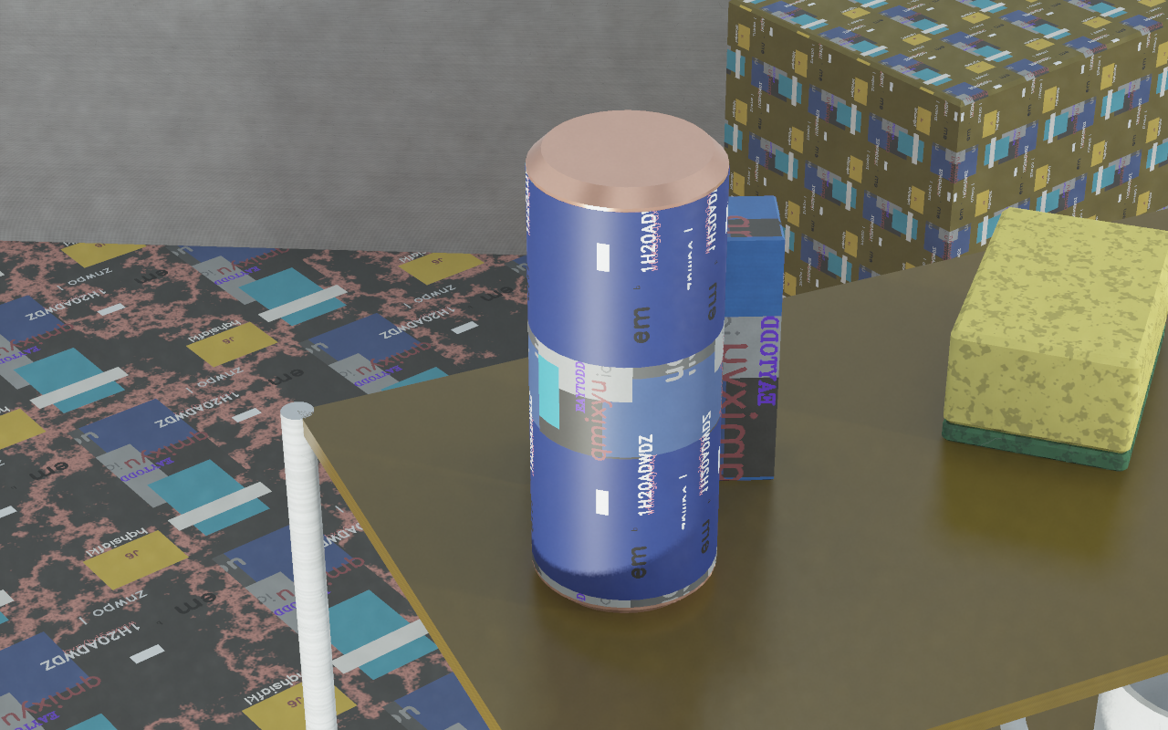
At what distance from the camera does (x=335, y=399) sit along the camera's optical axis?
3.294 metres

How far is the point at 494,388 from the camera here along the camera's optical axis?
0.773 m

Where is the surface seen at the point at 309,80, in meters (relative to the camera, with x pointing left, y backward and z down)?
(0.402, -3.512, -0.417)

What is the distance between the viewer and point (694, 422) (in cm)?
64.2

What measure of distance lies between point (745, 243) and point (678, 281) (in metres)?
0.074

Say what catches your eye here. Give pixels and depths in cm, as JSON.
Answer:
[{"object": "can", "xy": [625, 356], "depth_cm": 62.3}]

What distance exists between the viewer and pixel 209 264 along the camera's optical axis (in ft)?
11.879

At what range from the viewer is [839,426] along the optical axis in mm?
753

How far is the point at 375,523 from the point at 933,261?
1.853 m

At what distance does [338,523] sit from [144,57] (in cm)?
86.7

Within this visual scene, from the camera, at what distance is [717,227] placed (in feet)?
2.029

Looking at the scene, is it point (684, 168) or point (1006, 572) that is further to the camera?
point (1006, 572)

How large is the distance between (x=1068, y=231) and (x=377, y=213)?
9.464 feet

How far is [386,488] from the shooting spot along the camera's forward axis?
72.4 cm

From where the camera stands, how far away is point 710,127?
3.511m

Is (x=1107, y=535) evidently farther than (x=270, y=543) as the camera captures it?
No

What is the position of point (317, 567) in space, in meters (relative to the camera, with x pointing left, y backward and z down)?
(0.088, -0.789, 0.067)

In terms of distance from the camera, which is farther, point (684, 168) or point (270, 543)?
point (270, 543)
